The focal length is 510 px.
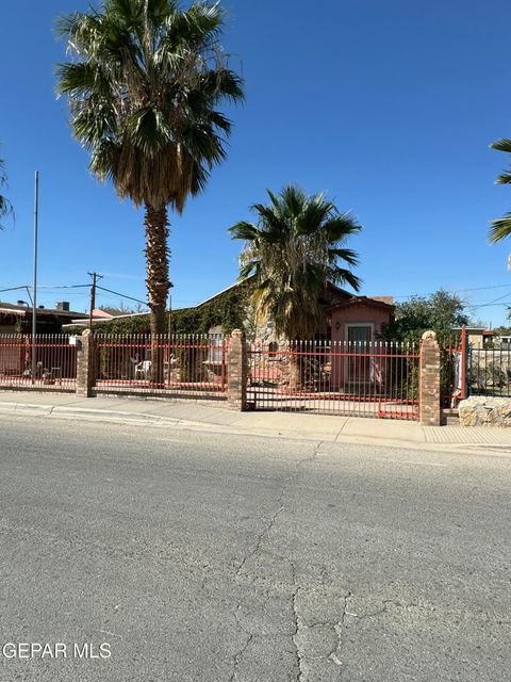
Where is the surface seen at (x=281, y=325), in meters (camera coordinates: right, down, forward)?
(0.85, -0.50, 16.50)

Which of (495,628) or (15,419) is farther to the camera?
(15,419)

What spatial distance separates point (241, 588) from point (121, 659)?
0.96 m

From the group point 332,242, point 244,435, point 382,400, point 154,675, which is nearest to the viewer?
point 154,675

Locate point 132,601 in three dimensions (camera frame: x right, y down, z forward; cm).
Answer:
(-78, 166, 321)

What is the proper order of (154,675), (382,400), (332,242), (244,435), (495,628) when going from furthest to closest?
(332,242) > (382,400) > (244,435) > (495,628) > (154,675)

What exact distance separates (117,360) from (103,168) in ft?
21.0

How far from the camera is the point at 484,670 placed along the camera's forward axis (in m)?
2.60

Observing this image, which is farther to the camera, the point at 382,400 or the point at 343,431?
the point at 382,400

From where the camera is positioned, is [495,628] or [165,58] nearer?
[495,628]

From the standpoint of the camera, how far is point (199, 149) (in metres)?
14.8

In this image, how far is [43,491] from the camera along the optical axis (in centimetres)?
545

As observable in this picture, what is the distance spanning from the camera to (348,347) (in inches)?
697

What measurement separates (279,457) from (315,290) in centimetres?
927

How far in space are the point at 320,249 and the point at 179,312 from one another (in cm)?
859

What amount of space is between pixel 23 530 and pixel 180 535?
53.2 inches

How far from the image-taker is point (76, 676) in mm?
2535

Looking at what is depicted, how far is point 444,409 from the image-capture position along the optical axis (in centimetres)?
1134

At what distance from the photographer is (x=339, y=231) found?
16469 millimetres

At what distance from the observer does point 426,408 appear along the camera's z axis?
1089cm

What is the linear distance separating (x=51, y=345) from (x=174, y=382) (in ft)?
13.1

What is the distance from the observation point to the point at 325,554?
3969mm

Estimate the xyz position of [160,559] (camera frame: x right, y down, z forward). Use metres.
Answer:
(-0.72, 1.65, 3.81)
